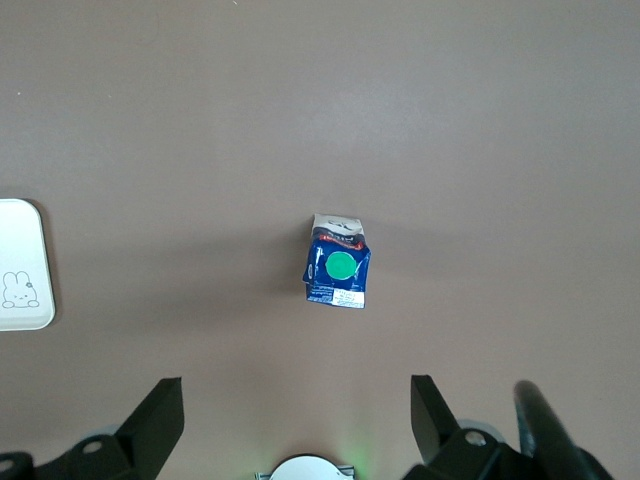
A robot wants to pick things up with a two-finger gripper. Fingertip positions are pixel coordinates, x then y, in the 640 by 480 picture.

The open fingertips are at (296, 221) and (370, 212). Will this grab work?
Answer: No

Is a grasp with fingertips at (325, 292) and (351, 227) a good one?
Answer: No

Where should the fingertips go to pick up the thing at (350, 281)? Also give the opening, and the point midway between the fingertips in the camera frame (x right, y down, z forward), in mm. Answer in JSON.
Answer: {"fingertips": [[300, 260], [373, 273]], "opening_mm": 90, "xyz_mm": [18, 31, 472]}

